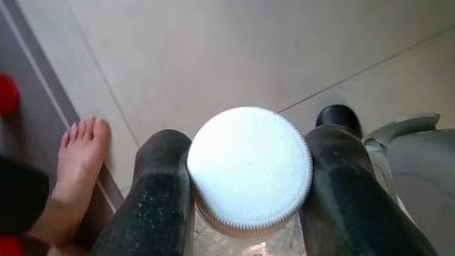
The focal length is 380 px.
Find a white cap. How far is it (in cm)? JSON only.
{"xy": [248, 157], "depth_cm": 8.3}
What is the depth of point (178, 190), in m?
0.073
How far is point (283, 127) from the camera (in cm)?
8.6
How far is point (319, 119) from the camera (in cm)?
61.5
